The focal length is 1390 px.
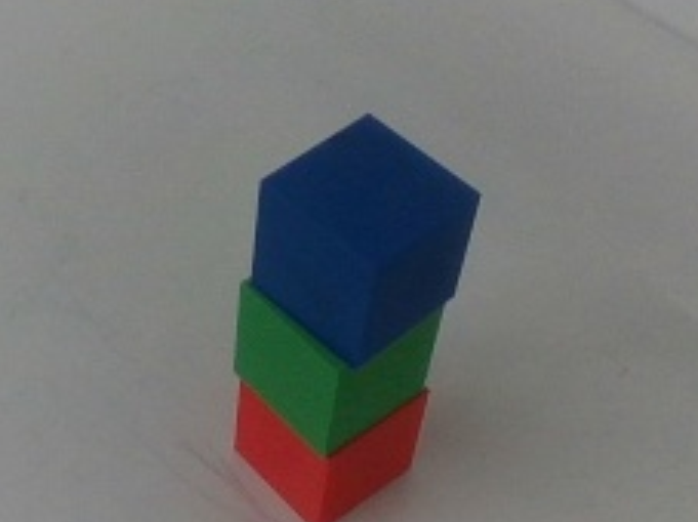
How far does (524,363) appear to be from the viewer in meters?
0.589

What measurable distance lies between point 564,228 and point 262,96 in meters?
0.157

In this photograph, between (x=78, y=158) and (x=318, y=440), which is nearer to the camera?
(x=318, y=440)

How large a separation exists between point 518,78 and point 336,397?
29.1cm

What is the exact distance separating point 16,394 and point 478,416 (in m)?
0.186

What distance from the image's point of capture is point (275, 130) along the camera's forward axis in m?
0.659

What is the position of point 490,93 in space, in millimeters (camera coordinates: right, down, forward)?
(69, -83, 694)

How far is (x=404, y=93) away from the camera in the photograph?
686 millimetres

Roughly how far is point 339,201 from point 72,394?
17.9cm

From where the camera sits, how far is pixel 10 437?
53.4 cm

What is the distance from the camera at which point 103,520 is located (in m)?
0.515

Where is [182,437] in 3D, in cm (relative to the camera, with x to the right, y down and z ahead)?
(-6.5, 7.0, 54.4)

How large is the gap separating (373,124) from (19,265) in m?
0.212

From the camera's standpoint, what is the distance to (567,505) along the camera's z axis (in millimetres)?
548

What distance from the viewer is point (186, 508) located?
523 millimetres

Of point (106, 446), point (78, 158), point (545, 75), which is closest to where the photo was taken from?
point (106, 446)

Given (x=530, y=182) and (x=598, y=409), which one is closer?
(x=598, y=409)

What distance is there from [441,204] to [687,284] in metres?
0.235

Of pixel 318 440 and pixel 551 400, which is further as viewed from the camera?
pixel 551 400

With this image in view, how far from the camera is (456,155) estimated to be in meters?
0.664

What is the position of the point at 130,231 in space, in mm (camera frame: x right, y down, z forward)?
(-96, -13, 609)

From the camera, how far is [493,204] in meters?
0.646

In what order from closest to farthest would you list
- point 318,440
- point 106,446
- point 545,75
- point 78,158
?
point 318,440, point 106,446, point 78,158, point 545,75
